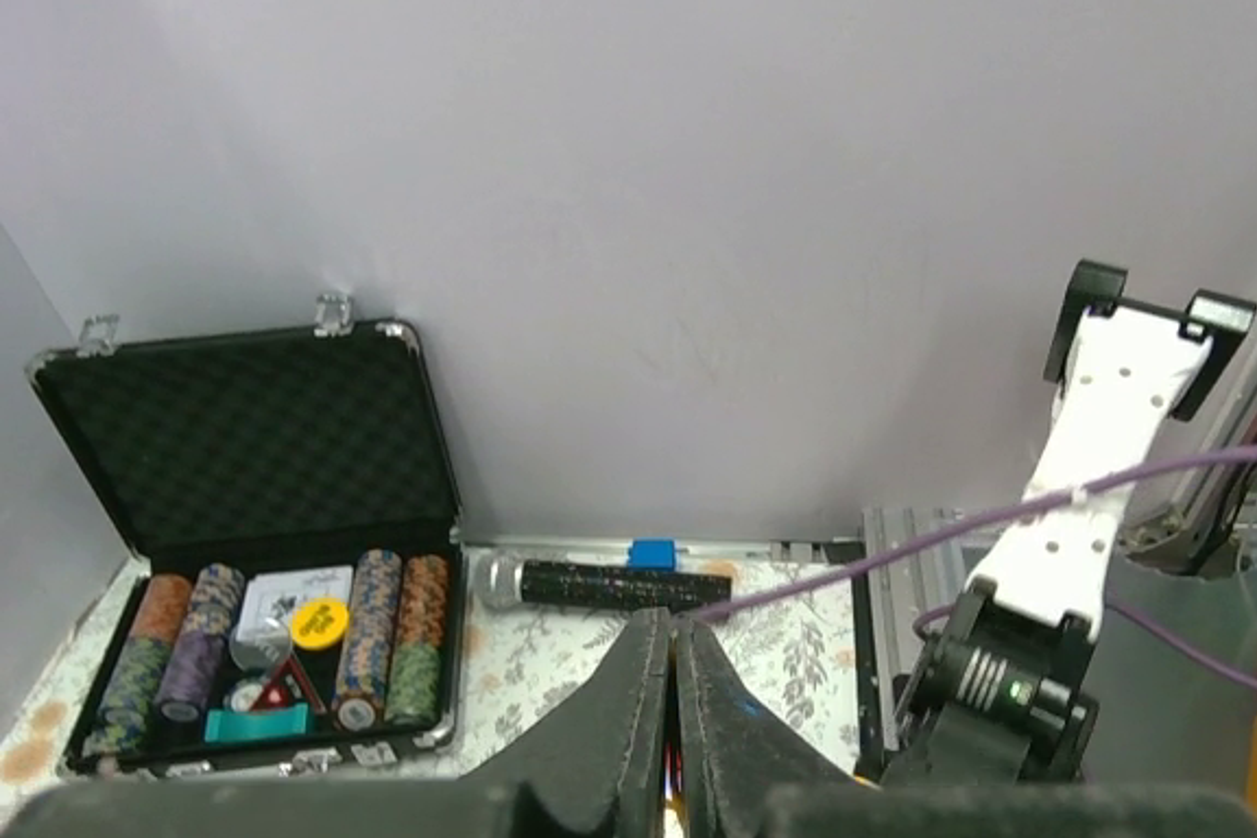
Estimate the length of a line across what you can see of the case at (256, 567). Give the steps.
Physical size ~ 33.0 cm
Opposite edges: (236, 336), (273, 764)
Size in pixels = sqrt((273 - 236)**2 + (764 - 336)**2) = 430 px
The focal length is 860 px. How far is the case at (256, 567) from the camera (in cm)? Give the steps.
Distance from the camera = focal length * physical size / size in pixels = 860 * 33.0 / 430 = 66.0 cm
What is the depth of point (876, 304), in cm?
65.7
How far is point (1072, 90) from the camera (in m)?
0.537
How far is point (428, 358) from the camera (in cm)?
72.1
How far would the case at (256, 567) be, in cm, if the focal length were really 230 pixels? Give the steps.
Distance from the camera = focal length * physical size / size in pixels = 230 * 33.0 / 430 = 17.7 cm
